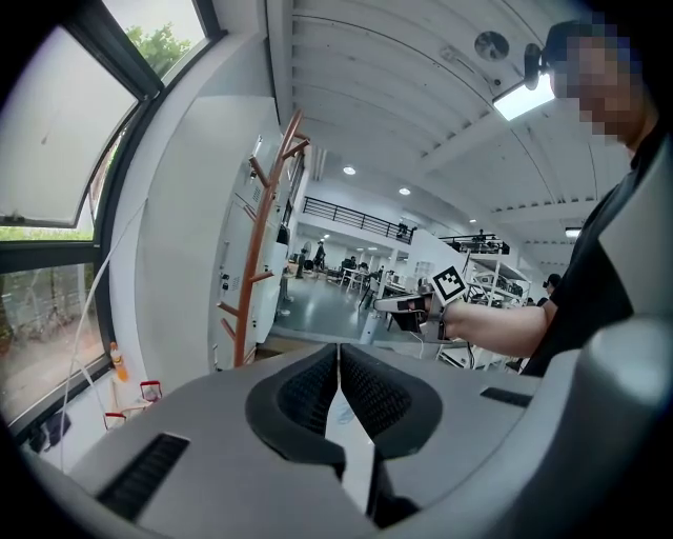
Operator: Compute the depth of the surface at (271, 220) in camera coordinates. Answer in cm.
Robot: 112 centimeters
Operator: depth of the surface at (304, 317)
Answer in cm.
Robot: 252 centimeters
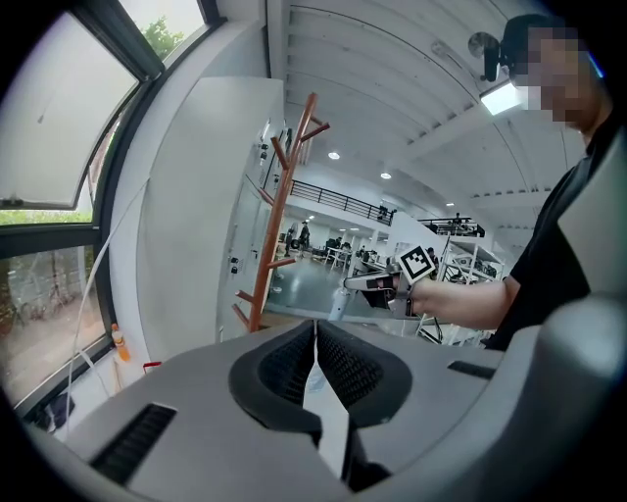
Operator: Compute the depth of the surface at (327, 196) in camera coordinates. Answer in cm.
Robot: 531 centimeters
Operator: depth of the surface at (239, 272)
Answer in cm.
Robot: 70 centimeters
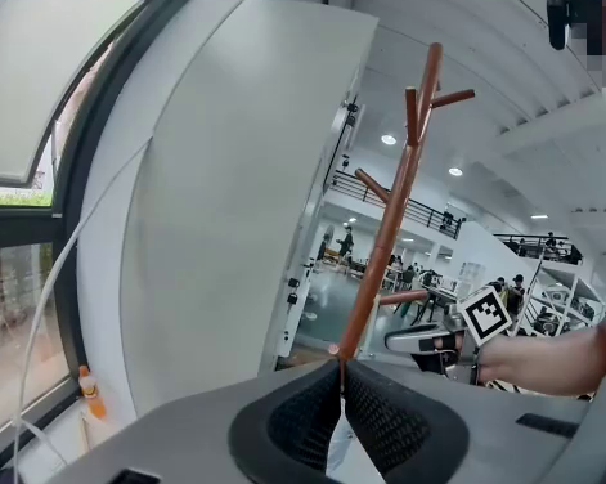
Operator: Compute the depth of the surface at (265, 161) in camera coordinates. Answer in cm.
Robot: 39 centimeters
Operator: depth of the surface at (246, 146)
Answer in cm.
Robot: 39 centimeters
